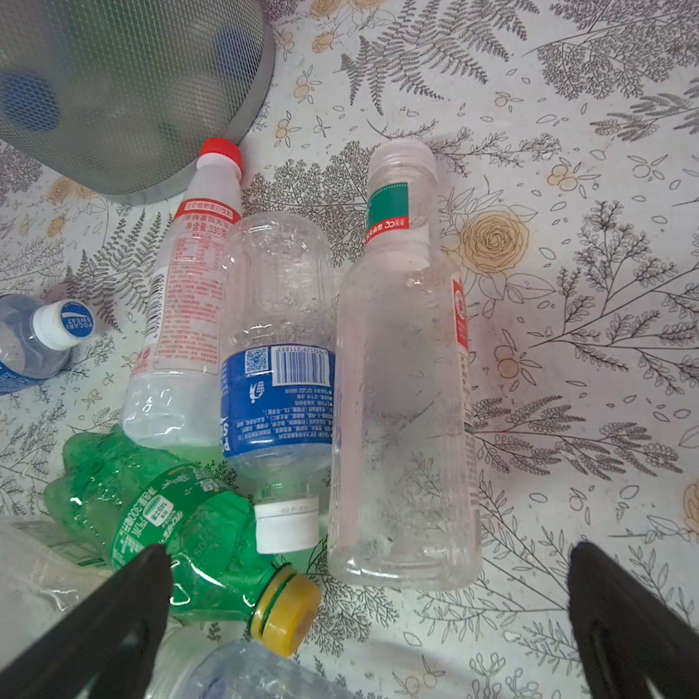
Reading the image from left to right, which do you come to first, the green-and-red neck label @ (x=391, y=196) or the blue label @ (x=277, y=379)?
The blue label
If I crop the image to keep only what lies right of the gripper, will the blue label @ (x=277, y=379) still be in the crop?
No
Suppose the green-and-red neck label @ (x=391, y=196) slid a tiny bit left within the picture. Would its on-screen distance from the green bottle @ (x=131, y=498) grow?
No
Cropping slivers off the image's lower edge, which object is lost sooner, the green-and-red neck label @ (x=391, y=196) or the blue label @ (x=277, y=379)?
The blue label
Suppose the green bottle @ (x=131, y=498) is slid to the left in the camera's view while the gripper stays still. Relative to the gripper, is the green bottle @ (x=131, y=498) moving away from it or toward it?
Away from it
